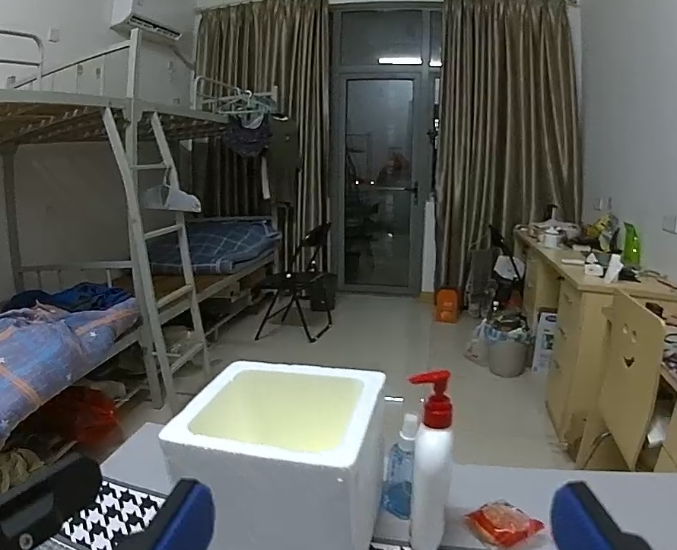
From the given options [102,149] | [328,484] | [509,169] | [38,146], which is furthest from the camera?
[509,169]

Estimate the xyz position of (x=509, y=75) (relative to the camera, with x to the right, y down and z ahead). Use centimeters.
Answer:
(133.5, -169.2, 341.6)

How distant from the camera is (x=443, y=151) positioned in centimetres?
367.5

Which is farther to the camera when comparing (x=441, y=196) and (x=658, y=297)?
(x=441, y=196)

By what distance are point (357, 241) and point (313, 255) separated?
77.6 cm

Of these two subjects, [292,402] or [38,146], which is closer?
[292,402]

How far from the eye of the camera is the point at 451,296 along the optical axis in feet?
11.270

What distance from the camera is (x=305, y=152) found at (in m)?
3.897

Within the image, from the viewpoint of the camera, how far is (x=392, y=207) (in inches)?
158.92

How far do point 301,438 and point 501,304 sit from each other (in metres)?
2.789

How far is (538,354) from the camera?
249.8 cm

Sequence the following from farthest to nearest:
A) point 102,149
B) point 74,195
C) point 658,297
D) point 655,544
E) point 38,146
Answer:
point 102,149 → point 74,195 → point 38,146 → point 658,297 → point 655,544

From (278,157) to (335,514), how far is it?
347.6cm

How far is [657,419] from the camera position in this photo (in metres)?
0.939

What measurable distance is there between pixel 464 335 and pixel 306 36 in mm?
2832

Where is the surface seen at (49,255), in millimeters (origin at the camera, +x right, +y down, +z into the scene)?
(-1822, -202, 2541)

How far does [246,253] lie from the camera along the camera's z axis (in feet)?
11.245

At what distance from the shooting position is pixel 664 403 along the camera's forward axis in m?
0.960

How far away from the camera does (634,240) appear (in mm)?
2223

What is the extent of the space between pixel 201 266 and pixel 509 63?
2875 millimetres

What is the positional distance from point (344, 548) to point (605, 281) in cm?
175.8

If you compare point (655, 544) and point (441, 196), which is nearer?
point (655, 544)

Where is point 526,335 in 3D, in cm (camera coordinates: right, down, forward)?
(105.5, 31.8, 247.0)
